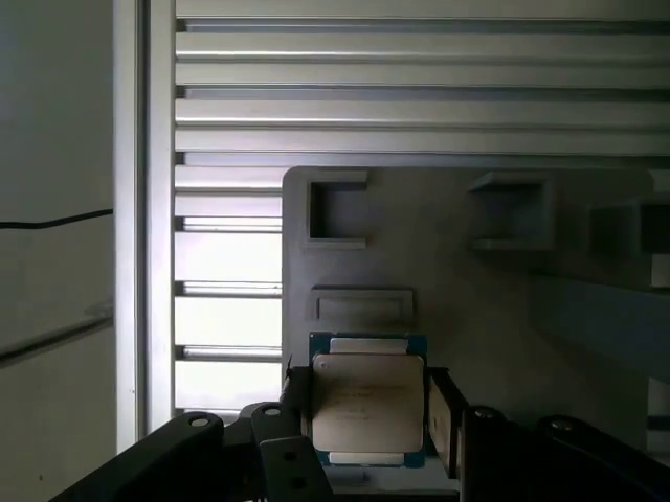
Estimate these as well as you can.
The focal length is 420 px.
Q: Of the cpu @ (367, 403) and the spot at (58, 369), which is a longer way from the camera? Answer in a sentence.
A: Of the cpu @ (367, 403) and the spot at (58, 369), the more remote from the camera is the spot at (58, 369).
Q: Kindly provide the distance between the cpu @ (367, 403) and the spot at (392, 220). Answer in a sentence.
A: In the real scene, the cpu @ (367, 403) and the spot at (392, 220) are separated by 11.7 cm, point to point.
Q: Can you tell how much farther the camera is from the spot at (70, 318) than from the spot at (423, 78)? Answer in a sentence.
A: Along the optical axis, the spot at (70, 318) is offset behind the spot at (423, 78) by 87.8 cm.
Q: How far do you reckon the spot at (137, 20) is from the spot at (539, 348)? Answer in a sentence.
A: The distance of the spot at (137, 20) from the spot at (539, 348) is about 31.1 cm.
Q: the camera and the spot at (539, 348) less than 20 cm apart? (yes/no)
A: No
